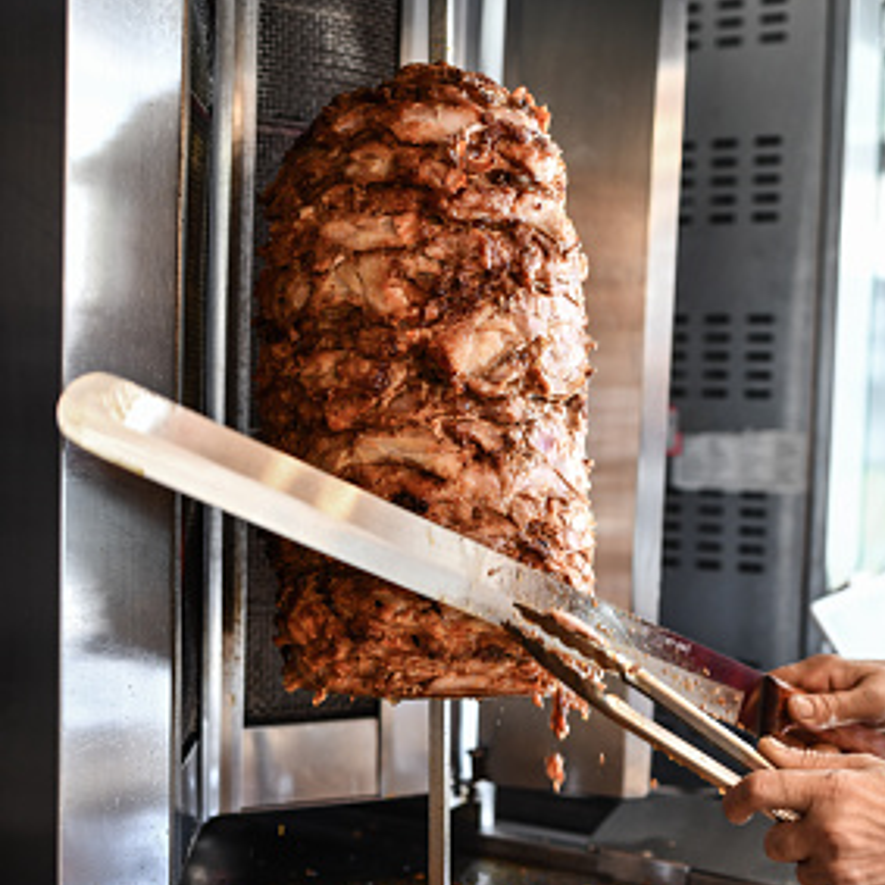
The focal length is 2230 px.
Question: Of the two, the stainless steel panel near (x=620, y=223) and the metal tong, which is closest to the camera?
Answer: The metal tong

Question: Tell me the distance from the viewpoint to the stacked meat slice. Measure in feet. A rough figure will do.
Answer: 5 ft

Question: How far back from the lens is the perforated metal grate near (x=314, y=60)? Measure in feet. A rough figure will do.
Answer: 5 ft

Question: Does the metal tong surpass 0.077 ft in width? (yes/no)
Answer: Yes

